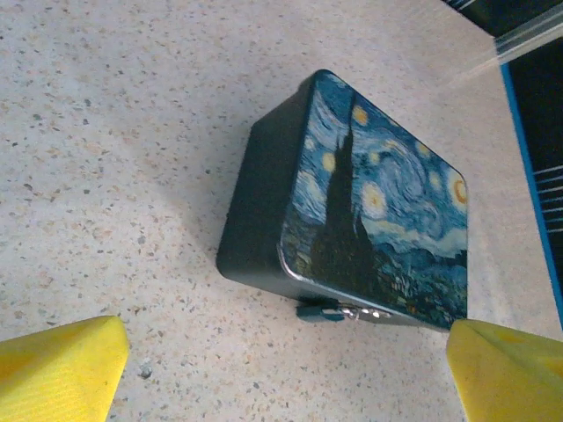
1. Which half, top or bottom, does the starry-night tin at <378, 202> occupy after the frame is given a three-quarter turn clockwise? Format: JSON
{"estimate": "top"}
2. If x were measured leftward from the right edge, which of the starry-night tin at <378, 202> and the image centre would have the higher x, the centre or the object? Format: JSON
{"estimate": "the centre"}
